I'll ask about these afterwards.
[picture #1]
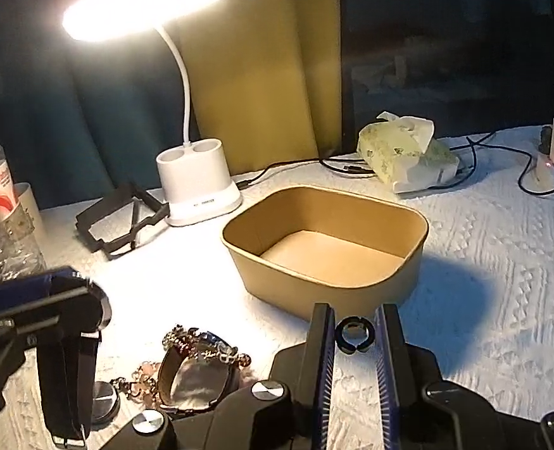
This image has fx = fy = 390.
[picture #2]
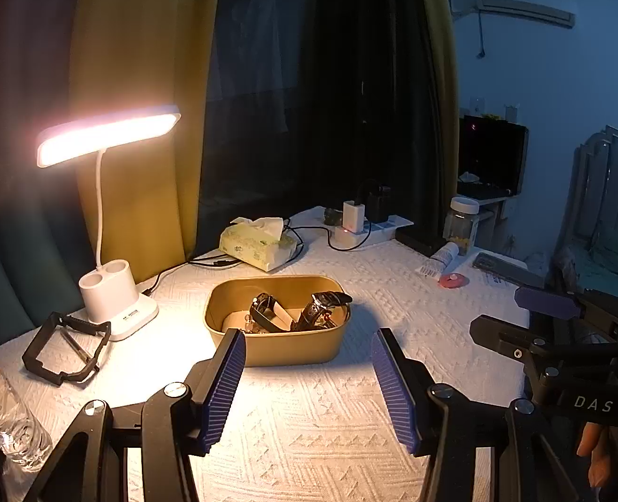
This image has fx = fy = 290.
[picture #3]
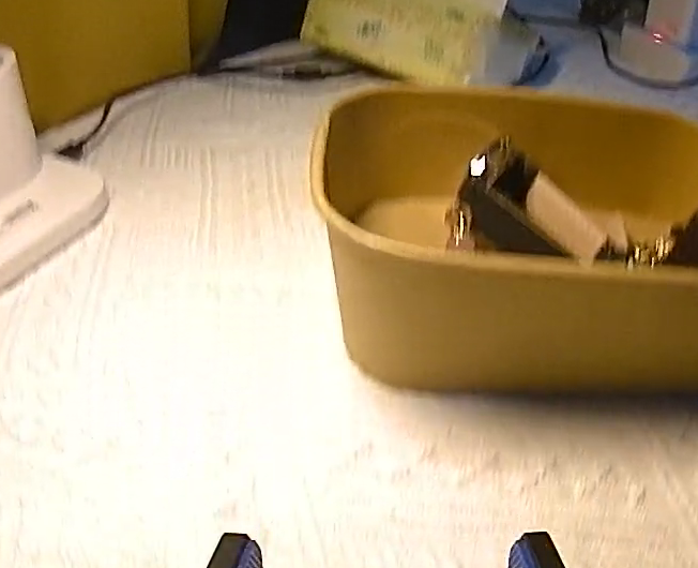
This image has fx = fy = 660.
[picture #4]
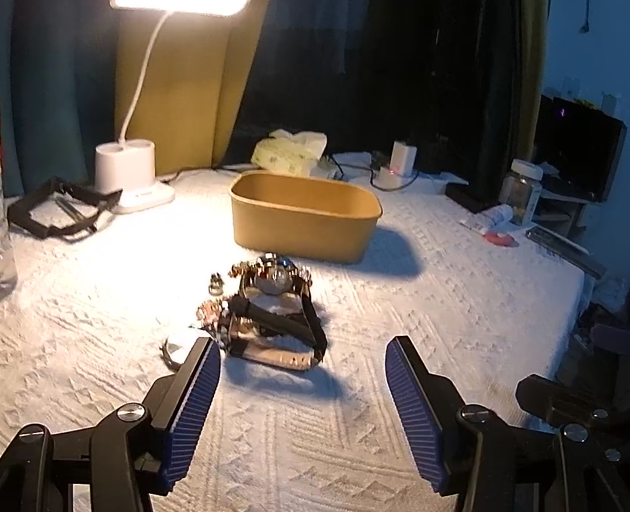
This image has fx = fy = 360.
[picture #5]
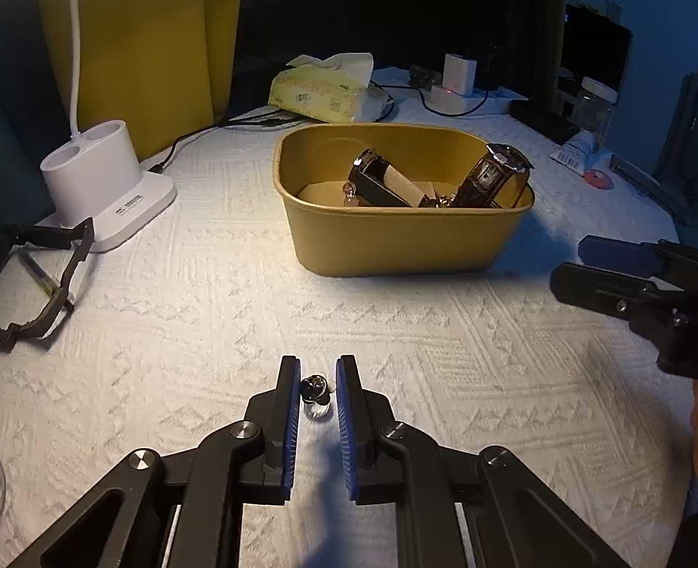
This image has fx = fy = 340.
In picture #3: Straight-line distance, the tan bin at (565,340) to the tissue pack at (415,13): 24.0 centimeters.
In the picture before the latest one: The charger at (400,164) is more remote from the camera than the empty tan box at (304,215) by 29.5 centimeters.
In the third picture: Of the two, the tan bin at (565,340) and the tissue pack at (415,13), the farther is the tissue pack.
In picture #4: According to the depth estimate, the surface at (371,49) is 122.1 centimeters from the camera.
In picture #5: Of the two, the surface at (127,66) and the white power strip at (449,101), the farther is the white power strip at (449,101).
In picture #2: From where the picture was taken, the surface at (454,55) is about 80.5 centimeters away.
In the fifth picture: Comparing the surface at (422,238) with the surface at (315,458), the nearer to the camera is the surface at (315,458).
